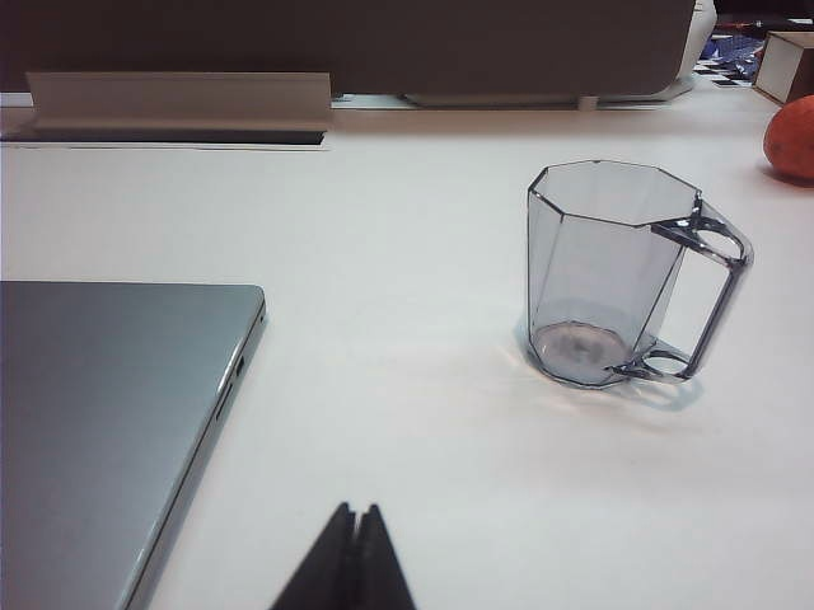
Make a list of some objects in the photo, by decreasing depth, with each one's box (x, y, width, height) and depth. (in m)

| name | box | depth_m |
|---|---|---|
| brown box | [754, 32, 60, 71] | 0.744 |
| gray laptop | [0, 282, 266, 328] | 0.283 |
| clear plastic mug | [527, 160, 226, 228] | 0.261 |

